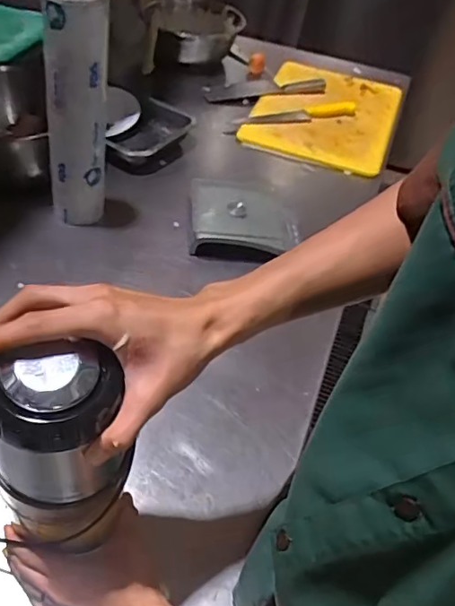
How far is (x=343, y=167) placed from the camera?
1.201 meters

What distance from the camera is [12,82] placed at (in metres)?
1.013

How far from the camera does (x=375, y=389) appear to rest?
0.296 meters

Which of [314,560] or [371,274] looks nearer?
[314,560]

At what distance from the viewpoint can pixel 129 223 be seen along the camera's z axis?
935 millimetres

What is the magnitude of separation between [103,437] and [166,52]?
127.5cm

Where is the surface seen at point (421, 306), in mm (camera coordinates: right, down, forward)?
(91, 5, 276)

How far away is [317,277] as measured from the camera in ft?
1.247

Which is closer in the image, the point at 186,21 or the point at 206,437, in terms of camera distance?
the point at 206,437

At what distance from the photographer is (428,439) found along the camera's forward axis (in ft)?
0.882

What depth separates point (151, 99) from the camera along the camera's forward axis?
1.236 meters

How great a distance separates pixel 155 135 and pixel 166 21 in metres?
0.380

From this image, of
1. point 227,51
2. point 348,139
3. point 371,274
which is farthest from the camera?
point 227,51

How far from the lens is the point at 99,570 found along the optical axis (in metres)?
0.405

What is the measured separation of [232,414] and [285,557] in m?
0.347

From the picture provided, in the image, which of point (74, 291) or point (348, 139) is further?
point (348, 139)

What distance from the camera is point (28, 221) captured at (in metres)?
0.871

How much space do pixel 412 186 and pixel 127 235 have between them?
592mm

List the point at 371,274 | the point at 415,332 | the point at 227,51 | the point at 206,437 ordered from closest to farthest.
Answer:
the point at 415,332
the point at 371,274
the point at 206,437
the point at 227,51

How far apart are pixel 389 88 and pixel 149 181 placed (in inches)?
29.02

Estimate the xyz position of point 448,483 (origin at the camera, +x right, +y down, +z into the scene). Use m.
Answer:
(0.103, 0.088, 0.253)

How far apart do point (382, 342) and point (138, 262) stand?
0.627 meters

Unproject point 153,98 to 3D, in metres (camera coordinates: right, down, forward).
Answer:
(-0.176, -0.435, 1.241)
